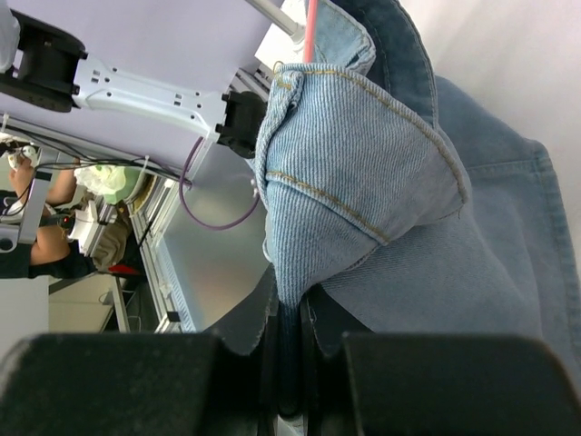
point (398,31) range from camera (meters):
0.162
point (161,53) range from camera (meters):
0.719
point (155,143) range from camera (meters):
0.830
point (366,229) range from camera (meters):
0.114
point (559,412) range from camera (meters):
0.030
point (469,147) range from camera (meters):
0.332
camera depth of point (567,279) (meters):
0.318
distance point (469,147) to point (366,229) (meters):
0.270
